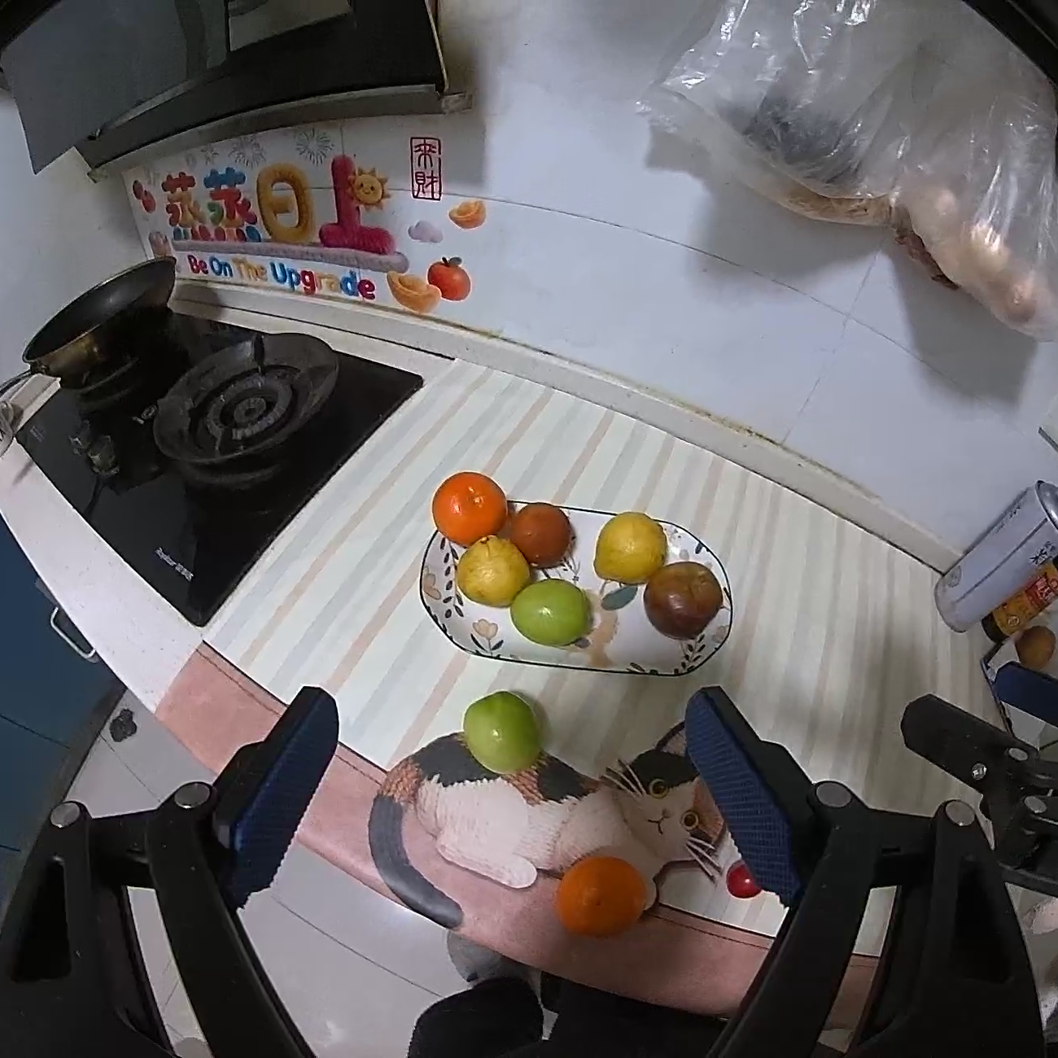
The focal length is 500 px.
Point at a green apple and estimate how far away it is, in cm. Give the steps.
Pixel: (503, 736)
Edge pixels: (466, 745), (535, 721)
Size in pixels = √((535 - 466)² + (745 - 721)²) = 73 px
Actual size ≈ 5.2 cm
Depth = focal length × actual size / size in pixels = 500 × 5.2 / 73 = 35.6 cm
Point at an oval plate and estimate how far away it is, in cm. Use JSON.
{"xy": [620, 640], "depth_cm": 41.6}
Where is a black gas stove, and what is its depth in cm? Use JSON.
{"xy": [186, 449], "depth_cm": 48.6}
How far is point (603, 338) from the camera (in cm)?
52.7
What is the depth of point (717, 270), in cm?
39.8
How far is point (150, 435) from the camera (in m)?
0.54
